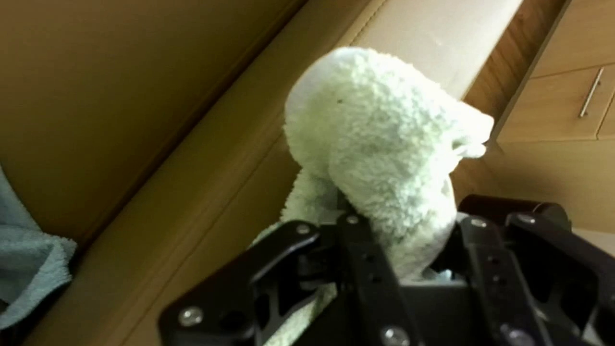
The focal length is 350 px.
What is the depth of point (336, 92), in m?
0.130
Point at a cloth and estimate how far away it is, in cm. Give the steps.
Position in the image: (383, 133)
Edge pixels: (285, 112), (453, 198)
Apparent span = √((453 - 285)² + (198 - 112)²) = 189 px
True span ≈ 7.4 cm
Depth = focal length × true span / apparent span = 350 × 7.4 / 189 = 13.7 cm
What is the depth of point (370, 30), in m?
0.198
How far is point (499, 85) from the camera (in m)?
1.339
